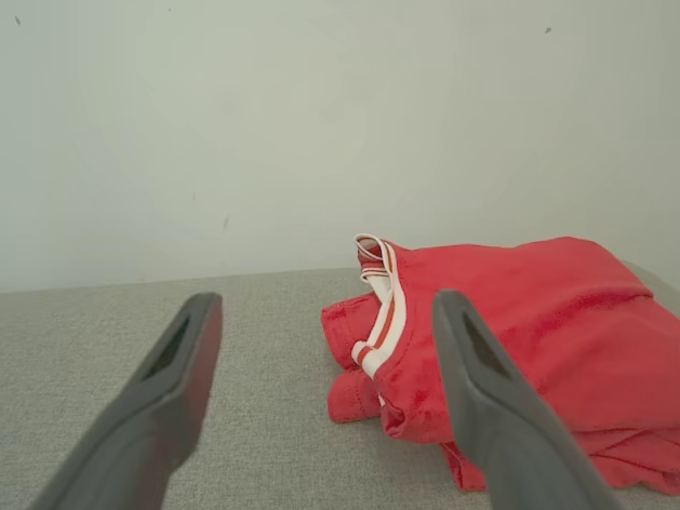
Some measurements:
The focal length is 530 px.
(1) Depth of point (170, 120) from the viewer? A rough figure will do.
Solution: 23 inches
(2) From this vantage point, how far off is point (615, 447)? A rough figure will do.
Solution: 10 inches
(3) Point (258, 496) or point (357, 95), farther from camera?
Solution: Point (357, 95)
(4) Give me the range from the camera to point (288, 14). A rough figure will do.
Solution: 22 inches
